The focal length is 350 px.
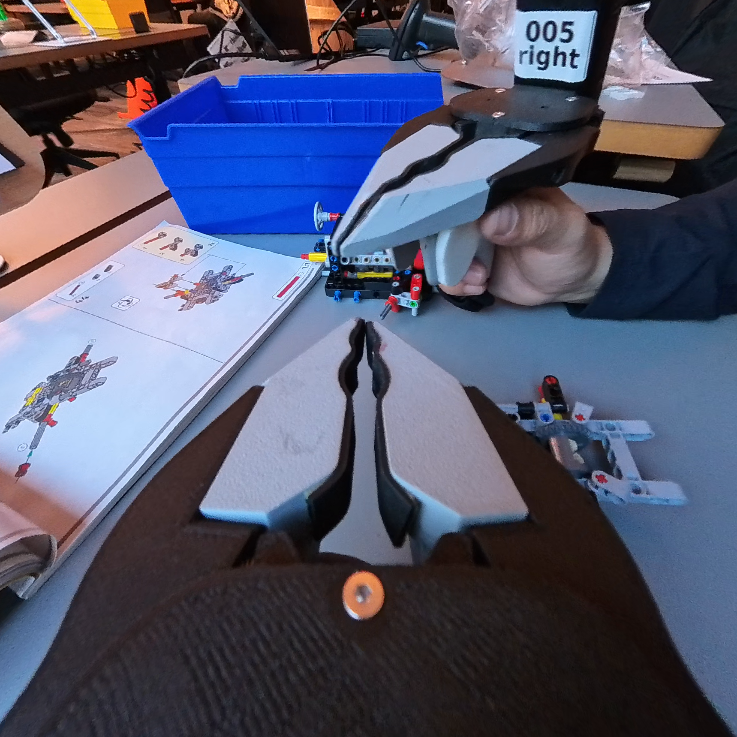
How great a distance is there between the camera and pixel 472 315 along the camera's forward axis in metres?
0.270

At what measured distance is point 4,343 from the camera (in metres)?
0.248

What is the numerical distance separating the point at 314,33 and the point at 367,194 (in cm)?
95.2

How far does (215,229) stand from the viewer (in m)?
0.352

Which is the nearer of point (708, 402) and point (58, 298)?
point (708, 402)

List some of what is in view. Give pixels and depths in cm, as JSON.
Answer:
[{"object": "booklet", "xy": [142, 344], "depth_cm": 24.7}, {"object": "model", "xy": [365, 275], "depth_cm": 28.6}]

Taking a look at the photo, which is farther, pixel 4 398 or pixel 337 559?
pixel 4 398

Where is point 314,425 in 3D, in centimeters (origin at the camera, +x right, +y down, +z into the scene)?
(-1.3, 1.3, 8.4)

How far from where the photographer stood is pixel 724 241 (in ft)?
0.683

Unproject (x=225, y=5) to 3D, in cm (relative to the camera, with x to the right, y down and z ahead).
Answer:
(-134.9, -344.4, 312.2)

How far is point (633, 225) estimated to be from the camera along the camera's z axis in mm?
218

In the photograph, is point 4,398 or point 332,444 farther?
point 4,398

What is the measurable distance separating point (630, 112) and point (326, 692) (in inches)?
23.03

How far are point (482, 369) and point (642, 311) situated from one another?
124 mm

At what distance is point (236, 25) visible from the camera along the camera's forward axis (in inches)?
94.44

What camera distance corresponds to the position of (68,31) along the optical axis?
4.419 feet

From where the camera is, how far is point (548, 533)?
0.063 metres

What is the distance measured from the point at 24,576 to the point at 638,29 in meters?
0.740
